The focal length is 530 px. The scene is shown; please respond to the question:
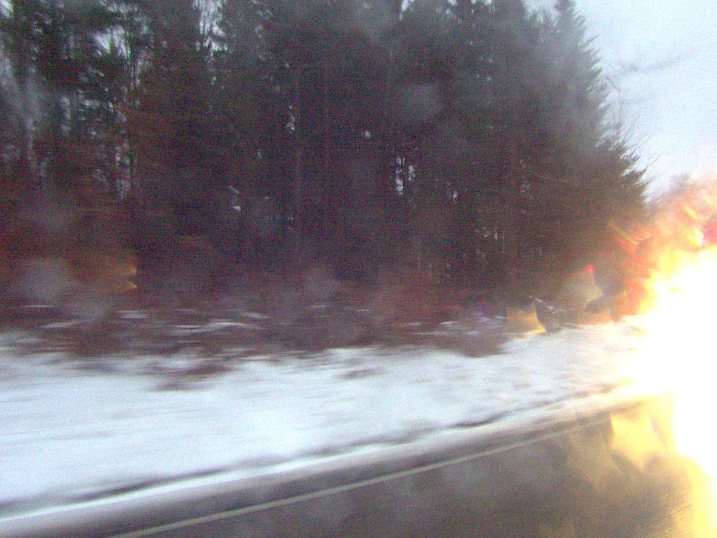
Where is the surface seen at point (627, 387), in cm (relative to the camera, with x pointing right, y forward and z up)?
(477, 956, -204)

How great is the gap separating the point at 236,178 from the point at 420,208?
313 inches

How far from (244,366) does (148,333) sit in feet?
7.25

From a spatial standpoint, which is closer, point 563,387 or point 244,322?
point 563,387

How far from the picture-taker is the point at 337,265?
33.5 m

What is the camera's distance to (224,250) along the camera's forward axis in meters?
22.5

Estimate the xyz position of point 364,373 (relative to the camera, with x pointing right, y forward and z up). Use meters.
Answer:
(0.11, 9.39, -1.78)

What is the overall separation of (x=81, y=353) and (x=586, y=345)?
441 inches

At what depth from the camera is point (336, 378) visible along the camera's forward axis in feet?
30.4

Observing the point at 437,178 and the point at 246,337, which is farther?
the point at 437,178

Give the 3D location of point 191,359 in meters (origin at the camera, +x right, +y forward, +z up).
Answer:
(-2.96, 9.14, -1.53)

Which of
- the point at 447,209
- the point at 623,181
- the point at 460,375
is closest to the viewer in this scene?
the point at 460,375

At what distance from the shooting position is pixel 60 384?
7257mm

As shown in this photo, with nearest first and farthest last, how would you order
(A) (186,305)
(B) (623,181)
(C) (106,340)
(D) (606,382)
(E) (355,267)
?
(C) (106,340) → (D) (606,382) → (A) (186,305) → (E) (355,267) → (B) (623,181)

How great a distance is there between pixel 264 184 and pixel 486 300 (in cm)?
2031

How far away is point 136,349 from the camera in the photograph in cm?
1043

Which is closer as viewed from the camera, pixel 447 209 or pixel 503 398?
pixel 503 398

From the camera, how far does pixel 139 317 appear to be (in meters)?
11.3

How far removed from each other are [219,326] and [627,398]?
8.08 meters

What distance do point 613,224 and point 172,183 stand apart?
21.4 meters

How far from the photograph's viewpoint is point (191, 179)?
20.4 meters

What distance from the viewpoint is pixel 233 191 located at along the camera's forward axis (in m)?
22.4

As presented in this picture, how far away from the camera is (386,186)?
3695 centimetres
